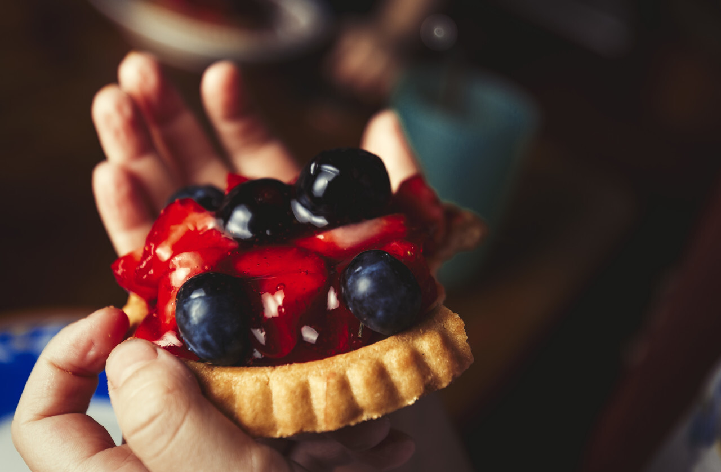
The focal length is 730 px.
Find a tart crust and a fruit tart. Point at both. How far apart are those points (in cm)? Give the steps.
Tart crust: at (345, 373), depth ≈ 13.9 cm
Fruit tart: at (306, 292), depth ≈ 14.2 cm
Offset in the image plane ≈ 1.7 cm
Depth offset = 14.2 - 13.9 = 0.3 cm
Distance = √(offset in the image plane² + depth offset²) = √(1.7² + 0.3²) = 1.7 cm
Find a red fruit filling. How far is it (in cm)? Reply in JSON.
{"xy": [280, 275], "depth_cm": 14.4}
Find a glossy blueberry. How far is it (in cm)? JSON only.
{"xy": [342, 188], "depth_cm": 15.2}
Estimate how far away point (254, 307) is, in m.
0.141
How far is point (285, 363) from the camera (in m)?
0.144
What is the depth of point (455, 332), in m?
0.148
